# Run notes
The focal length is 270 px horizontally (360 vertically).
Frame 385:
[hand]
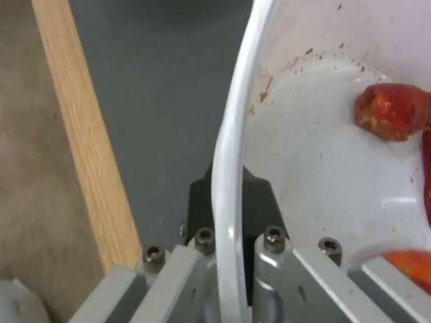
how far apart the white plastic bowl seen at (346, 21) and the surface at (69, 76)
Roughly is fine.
Approx. 0.24 m

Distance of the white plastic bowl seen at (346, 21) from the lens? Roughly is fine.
Approx. 0.17 m

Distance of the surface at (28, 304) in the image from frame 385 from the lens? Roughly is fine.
Approx. 0.71 m

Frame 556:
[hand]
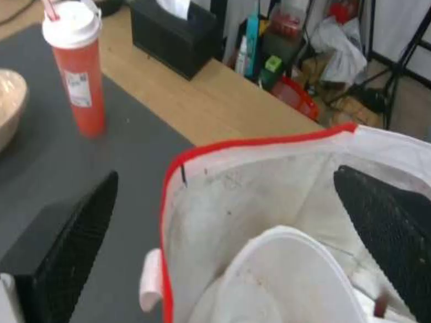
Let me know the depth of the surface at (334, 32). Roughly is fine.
Approx. 1.82 m

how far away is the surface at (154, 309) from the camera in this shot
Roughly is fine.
Approx. 0.40 m

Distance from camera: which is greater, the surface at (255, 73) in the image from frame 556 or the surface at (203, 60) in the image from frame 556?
The surface at (255, 73) in the image from frame 556

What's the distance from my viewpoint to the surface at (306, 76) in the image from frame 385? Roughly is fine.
Approx. 0.18 m

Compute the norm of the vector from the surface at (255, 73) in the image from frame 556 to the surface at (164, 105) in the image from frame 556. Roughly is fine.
Approx. 0.58 m

